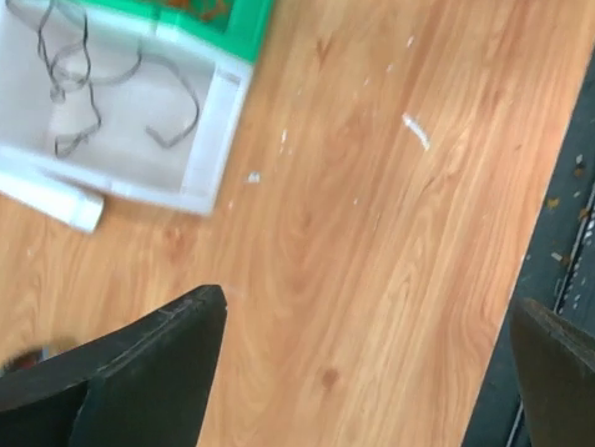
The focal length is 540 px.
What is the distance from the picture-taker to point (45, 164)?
40.2 centimetres

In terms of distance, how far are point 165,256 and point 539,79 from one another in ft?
1.096

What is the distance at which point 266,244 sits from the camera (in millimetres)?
446

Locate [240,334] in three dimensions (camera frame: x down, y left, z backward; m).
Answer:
(0.091, 0.045, -0.449)

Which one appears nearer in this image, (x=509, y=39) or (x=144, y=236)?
(x=509, y=39)

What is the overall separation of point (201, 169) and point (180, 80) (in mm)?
90

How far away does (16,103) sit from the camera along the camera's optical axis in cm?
44.4

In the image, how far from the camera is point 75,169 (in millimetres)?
396

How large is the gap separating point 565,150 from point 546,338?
1.118 feet

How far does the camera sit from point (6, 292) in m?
0.496

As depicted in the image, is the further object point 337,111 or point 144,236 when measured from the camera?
point 144,236

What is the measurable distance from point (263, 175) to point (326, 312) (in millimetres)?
122

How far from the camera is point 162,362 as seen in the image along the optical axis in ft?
0.362

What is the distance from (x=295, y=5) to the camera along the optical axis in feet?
1.459

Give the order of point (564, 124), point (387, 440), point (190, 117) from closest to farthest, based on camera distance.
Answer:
1. point (564, 124)
2. point (387, 440)
3. point (190, 117)

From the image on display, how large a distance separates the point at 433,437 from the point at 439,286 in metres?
0.120

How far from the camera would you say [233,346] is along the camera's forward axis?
0.450m

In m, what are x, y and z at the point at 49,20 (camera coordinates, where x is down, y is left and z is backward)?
(-0.148, 0.179, -0.420)

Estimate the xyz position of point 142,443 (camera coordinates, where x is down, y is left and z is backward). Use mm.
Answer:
(40, 28, -102)

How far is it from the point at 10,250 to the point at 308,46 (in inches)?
12.18

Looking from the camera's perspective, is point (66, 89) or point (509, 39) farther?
point (66, 89)

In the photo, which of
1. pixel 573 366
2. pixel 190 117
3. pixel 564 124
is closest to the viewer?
pixel 573 366

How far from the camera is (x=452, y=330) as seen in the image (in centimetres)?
41.1
